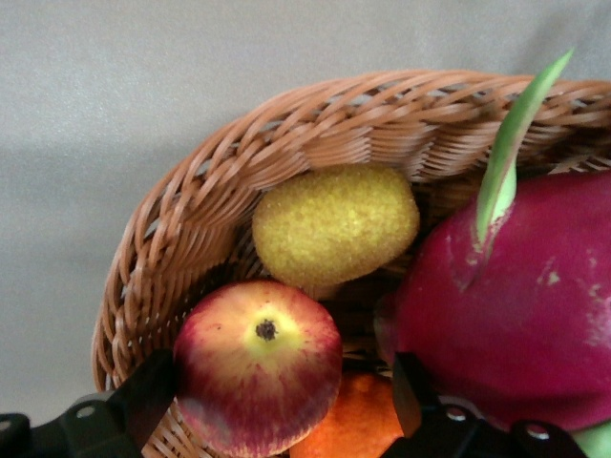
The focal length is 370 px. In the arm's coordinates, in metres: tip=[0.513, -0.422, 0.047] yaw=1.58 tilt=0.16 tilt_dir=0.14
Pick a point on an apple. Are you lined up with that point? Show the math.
Apple: at (259, 364)
Spot straight below the gripper: (285, 372)
Gap right in the image ≈ -0.008 m
Gap up in the image ≈ 0.022 m
Image right, in the arm's axes = (cos(yaw), sin(yaw)) = (cos(1.58), sin(1.58)) = (-0.009, 1.000)
Image up, in the arm's axes = (-sin(yaw), cos(yaw)) = (-1.000, -0.009)
Move = gap right × image right + gap up × image up = -0.008 × (-0.009, 1.000) + 0.022 × (-1.000, -0.009) = (-0.022, -0.008) m
Goal = tip + move = (0.513, -0.422) + (-0.022, -0.008) = (0.491, -0.430) m
Distance to move = √((-0.022)² + (-0.008)²) = 0.023 m
Lined up (within 0.02 m)? 0.023 ≥ 0.02, so no
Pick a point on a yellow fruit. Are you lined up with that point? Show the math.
Yellow fruit: at (333, 224)
Spot straight below the gripper: (285, 372)
Gap right in the image ≈ 0.020 m
Gap up in the image ≈ 0.071 m
Image right, in the arm's axes = (cos(yaw), sin(yaw)) = (cos(1.58), sin(1.58)) = (-0.009, 1.000)
Image up, in the arm's axes = (-sin(yaw), cos(yaw)) = (-1.000, -0.009)
Move = gap right × image right + gap up × image up = 0.020 × (-0.009, 1.000) + 0.071 × (-1.000, -0.009) = (-0.071, 0.019) m
Goal = tip + move = (0.513, -0.422) + (-0.071, 0.019) = (0.442, -0.403) m
Distance to move = √((-0.071)² + 0.019²) = 0.073 m
Lined up (within 0.02 m)? 0.073 ≥ 0.02, so no
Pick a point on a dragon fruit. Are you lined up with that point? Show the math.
Dragon fruit: at (521, 305)
Spot straight below the gripper: (285, 372)
Gap right in the image ≈ 0.071 m
Gap up in the image ≈ 0.054 m
Image right, in the arm's axes = (cos(yaw), sin(yaw)) = (cos(1.58), sin(1.58)) = (-0.009, 1.000)
Image up, in the arm's axes = (-sin(yaw), cos(yaw)) = (-1.000, -0.009)
Move = gap right × image right + gap up × image up = 0.071 × (-0.009, 1.000) + 0.054 × (-1.000, -0.009) = (-0.055, 0.071) m
Goal = tip + move = (0.513, -0.422) + (-0.055, 0.071) = (0.458, -0.351) m
Distance to move = √((-0.055)² + 0.071²) = 0.090 m
Lined up (within 0.02 m)? 0.090 ≥ 0.02, so no
